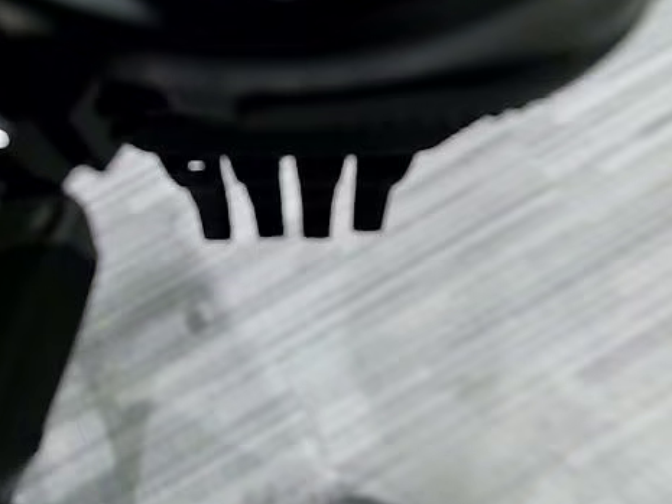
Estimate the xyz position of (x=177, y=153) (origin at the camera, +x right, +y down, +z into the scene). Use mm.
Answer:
(-31, -19, 82)

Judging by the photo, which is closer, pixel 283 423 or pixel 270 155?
pixel 270 155

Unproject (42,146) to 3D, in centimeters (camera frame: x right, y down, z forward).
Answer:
(-5.3, -1.9, 7.4)

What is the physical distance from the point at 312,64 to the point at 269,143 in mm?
21

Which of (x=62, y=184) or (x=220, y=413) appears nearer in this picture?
(x=62, y=184)

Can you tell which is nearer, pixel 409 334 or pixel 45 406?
pixel 45 406

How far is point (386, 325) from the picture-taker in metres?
0.650

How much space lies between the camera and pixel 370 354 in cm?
64.1

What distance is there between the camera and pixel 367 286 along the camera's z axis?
2.166ft

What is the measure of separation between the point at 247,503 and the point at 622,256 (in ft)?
2.160

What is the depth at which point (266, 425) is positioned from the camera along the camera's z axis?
0.612m

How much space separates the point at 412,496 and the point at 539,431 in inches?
7.91

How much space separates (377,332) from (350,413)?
0.121 m

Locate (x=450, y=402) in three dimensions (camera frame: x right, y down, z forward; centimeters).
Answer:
(16.1, 21.4, 63.4)

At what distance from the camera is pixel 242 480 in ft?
1.954

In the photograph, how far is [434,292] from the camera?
2.184 feet

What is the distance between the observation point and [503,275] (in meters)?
0.678

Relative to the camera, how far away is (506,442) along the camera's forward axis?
62.8 centimetres

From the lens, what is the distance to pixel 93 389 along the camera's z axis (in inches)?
23.90

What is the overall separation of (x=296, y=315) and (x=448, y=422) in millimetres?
262
